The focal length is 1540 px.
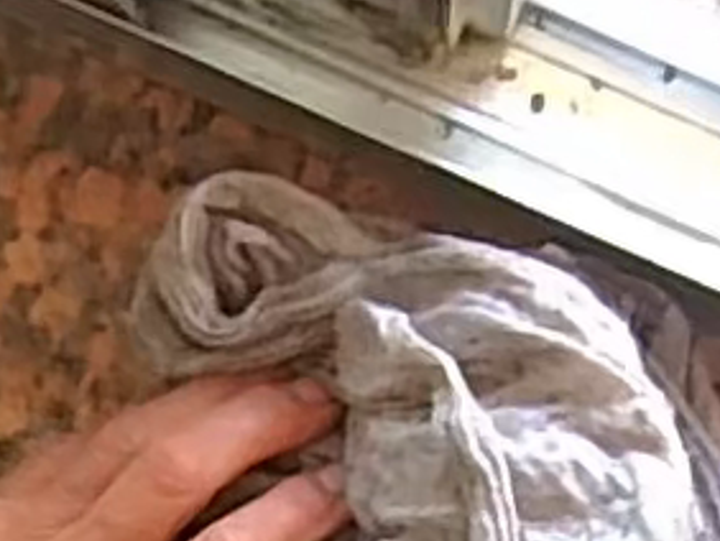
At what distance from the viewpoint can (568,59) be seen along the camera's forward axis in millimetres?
406

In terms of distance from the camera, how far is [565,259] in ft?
1.33

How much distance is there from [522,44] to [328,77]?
0.05 metres

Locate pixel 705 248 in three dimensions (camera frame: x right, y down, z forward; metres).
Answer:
(0.089, -0.005, 0.399)

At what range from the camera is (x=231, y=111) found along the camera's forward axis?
426mm

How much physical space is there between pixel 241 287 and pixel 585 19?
0.11m

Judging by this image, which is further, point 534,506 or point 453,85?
point 453,85

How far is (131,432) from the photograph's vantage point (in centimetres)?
38.9

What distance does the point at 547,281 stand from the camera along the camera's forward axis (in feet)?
1.20

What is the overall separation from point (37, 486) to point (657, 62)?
0.19 meters

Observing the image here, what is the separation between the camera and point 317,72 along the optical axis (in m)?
0.41

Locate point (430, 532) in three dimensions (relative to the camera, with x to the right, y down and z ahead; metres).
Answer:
(0.017, 0.062, 0.361)

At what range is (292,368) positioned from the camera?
406 mm

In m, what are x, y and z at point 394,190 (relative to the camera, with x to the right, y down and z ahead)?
(0.009, -0.022, 0.424)

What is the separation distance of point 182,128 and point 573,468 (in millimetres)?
148

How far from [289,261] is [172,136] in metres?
0.06

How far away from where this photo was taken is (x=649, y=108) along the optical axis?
0.41 m

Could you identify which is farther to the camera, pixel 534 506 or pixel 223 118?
pixel 223 118

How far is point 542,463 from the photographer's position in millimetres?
356

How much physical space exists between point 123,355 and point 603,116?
5.69 inches

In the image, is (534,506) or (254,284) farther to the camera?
(254,284)
